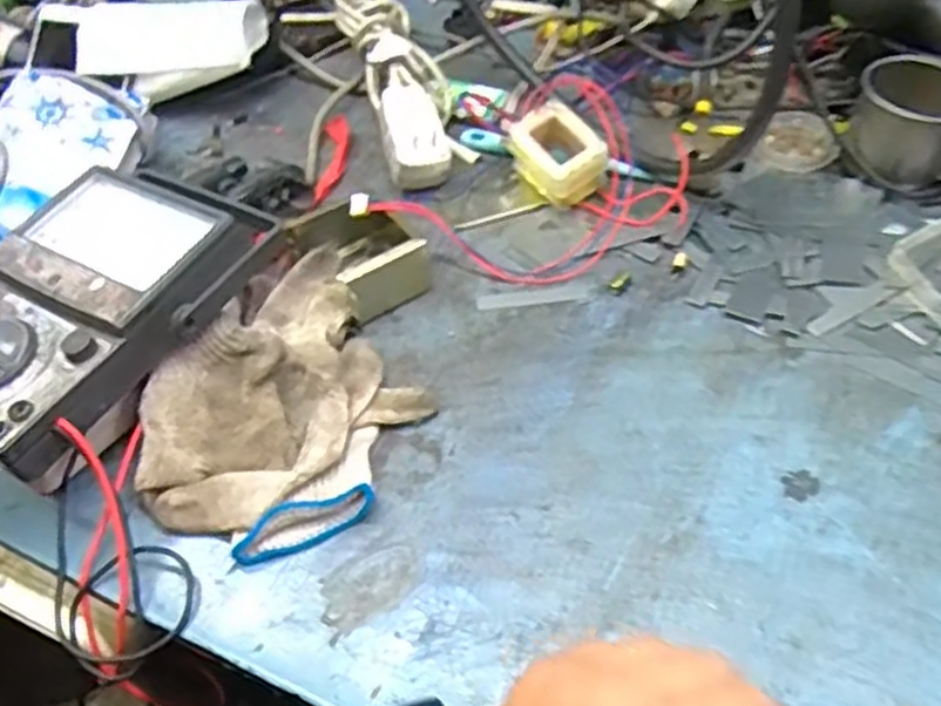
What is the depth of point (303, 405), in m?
0.435
